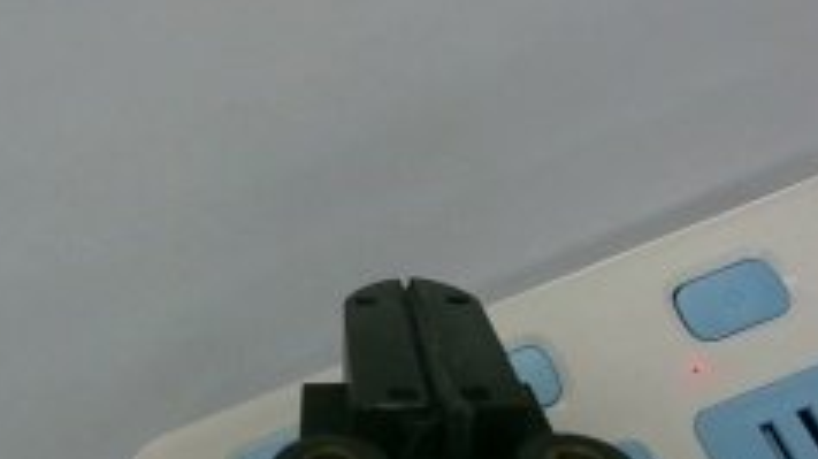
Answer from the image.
Would the test x < width / 2 evaluate to true for the blue switch? no
Between saying the blue switch is on the photo's right and saying it is on the photo's left, which is accurate, the second or the first? the first
